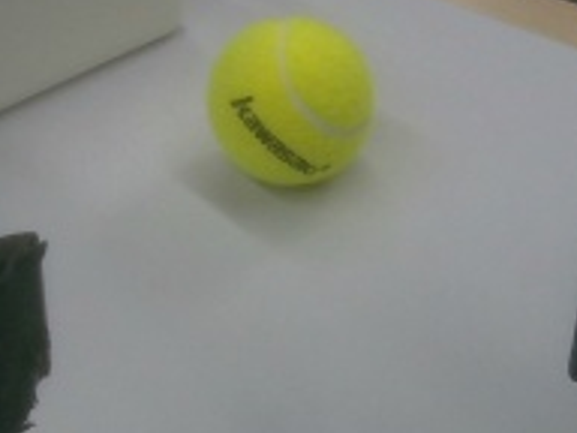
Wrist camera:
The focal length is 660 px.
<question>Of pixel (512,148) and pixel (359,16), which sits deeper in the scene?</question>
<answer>pixel (359,16)</answer>
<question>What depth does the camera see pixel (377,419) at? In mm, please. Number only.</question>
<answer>203</answer>
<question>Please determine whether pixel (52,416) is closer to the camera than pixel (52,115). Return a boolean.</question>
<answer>true</answer>
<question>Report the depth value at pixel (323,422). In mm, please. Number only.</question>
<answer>202</answer>
